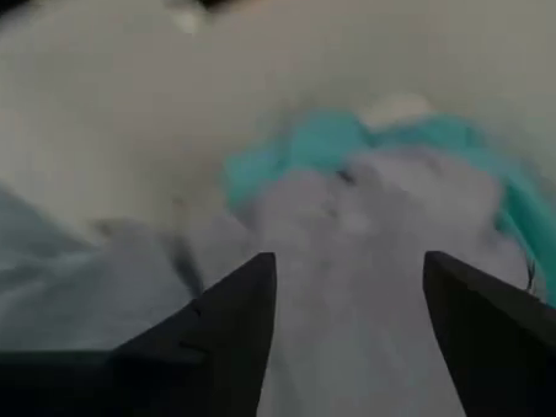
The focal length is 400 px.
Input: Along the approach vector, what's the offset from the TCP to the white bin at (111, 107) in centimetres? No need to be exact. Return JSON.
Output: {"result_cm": 18}
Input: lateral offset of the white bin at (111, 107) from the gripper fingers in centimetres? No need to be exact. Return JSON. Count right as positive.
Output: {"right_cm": -15}
